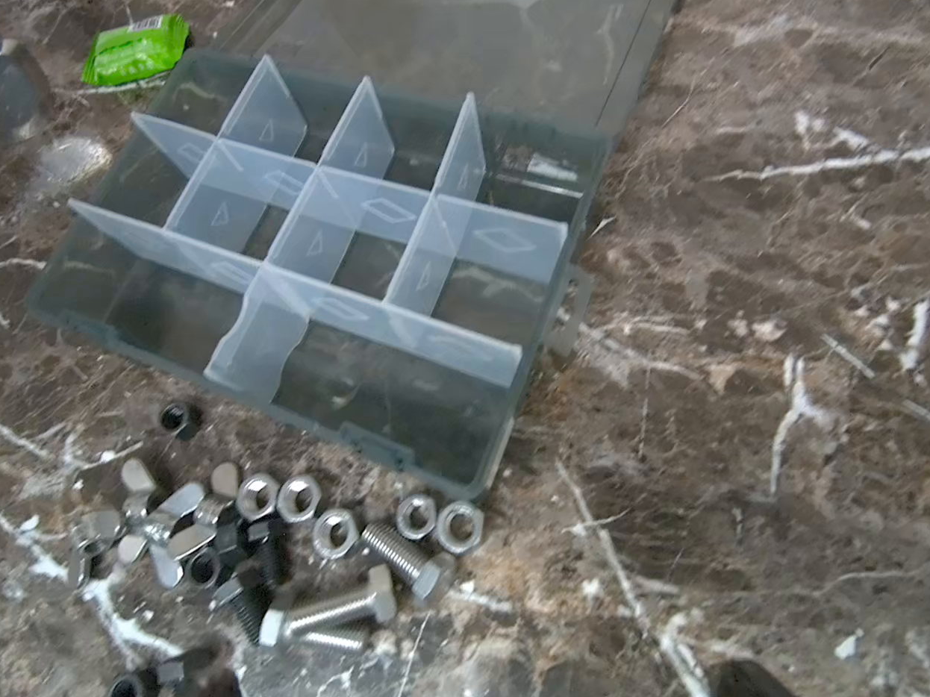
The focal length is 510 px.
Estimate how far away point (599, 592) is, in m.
0.247
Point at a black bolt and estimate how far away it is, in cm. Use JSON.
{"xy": [266, 533], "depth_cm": 26.5}
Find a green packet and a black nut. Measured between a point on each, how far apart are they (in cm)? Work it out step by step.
Green packet: at (136, 51), depth ≈ 40.2 cm
Black nut: at (181, 418), depth ≈ 31.1 cm
Offset across the image ≈ 28.8 cm
Depth offset = 40.2 - 31.1 = 9.1 cm
Distance = √(offset across the image² + depth offset²) = √(28.8² + 9.1²) = 30.2 cm
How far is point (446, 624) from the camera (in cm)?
25.4
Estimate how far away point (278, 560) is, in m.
0.268
